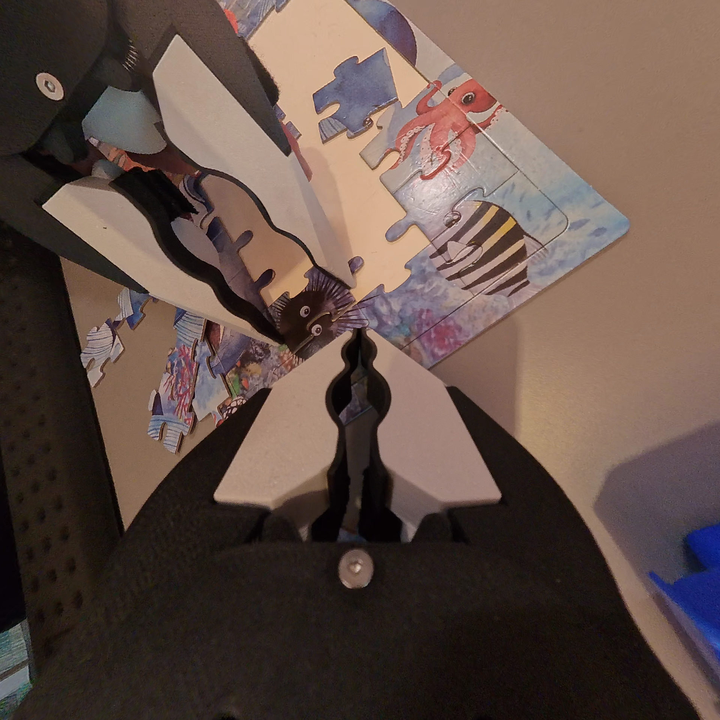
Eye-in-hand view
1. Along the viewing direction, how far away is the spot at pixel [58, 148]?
9.6 cm
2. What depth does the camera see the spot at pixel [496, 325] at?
13.3 cm
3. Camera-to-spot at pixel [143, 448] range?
21.7 cm
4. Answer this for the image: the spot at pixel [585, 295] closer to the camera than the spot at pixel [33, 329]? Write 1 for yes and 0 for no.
1
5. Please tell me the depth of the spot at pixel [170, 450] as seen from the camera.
20.3 cm
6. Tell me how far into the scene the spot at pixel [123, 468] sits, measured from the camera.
22.2 cm
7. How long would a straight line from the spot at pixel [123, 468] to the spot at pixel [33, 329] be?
14.2 cm
